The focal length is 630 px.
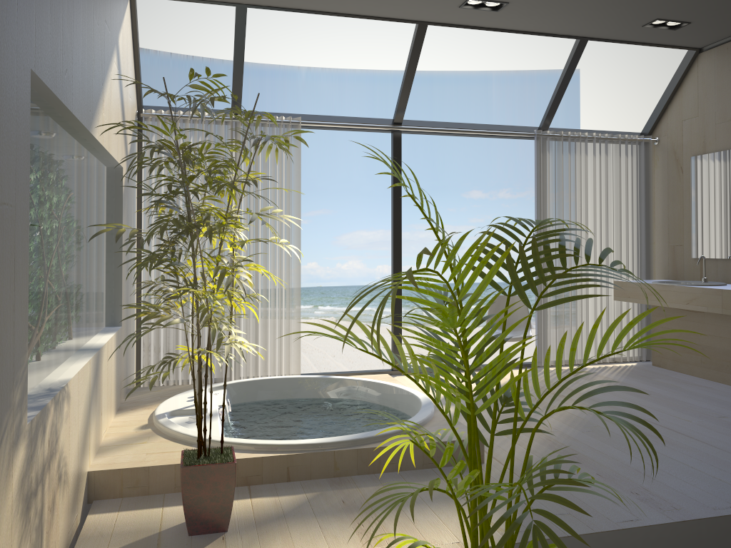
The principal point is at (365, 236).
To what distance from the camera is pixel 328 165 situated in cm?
1563

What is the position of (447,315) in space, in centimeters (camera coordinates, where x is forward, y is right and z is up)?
(121, 16, -15)

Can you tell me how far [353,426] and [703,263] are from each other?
3.27 meters

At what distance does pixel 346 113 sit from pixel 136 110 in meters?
11.3

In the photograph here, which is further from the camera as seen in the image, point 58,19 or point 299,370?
point 299,370

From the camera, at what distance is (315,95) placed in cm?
1560

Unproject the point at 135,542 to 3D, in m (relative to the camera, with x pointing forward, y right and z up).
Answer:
(2.28, -0.83, -1.11)

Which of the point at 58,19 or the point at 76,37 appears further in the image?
the point at 76,37

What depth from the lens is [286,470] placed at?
2.88m

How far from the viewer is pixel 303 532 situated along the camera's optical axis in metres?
2.37

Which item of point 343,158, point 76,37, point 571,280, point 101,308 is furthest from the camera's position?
point 343,158

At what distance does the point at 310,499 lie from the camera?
8.77 ft

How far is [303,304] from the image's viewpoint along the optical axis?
1545cm

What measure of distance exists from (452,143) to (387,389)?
12344 millimetres

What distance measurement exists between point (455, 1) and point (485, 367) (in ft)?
11.5

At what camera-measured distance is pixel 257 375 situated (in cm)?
488

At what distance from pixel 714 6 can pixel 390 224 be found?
11.6 m

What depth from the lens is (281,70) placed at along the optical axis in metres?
15.4

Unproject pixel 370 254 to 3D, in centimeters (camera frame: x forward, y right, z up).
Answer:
(1574, 12, -46)

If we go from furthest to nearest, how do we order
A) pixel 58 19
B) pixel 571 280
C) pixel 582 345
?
pixel 582 345 > pixel 58 19 > pixel 571 280

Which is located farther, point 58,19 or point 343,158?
point 343,158

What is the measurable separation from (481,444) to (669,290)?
265 centimetres

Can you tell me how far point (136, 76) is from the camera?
459cm
